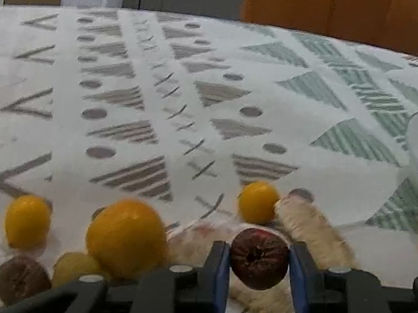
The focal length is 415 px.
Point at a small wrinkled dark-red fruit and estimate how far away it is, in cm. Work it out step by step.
Pixel: (260, 258)
Edge pixels: (250, 287), (267, 231)
Apparent size = √((267 − 250)² + (287 − 231)²) = 59 px
True size ≈ 2.1 cm
Depth = focal length × true size / apparent size = 415 × 2.1 / 59 = 14.8 cm
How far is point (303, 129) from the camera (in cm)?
33.6
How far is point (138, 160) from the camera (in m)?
0.25
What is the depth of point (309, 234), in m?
0.21
